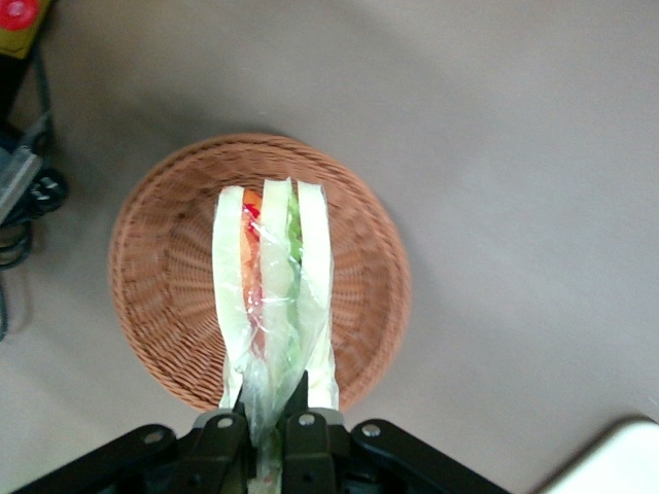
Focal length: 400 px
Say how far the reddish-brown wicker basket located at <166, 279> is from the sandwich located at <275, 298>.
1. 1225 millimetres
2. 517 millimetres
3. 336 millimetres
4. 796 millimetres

3.

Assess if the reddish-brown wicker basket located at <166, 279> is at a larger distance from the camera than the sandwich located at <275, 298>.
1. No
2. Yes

2.

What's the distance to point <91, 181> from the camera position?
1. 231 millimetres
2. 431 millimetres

2.

